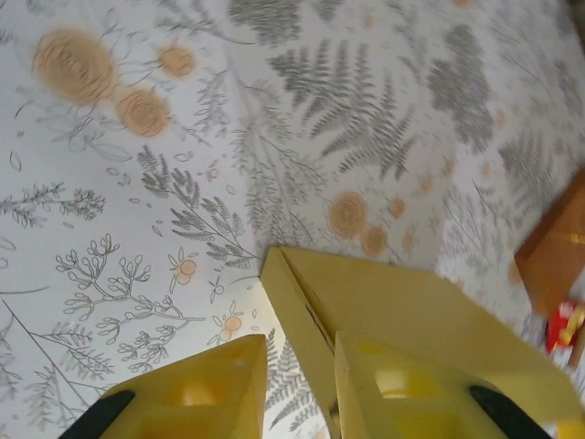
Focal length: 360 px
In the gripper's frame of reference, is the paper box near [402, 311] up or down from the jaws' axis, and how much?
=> 0.095 meters down
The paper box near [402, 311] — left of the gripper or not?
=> no
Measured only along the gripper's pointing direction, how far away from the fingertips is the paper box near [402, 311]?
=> approximately 0.128 meters
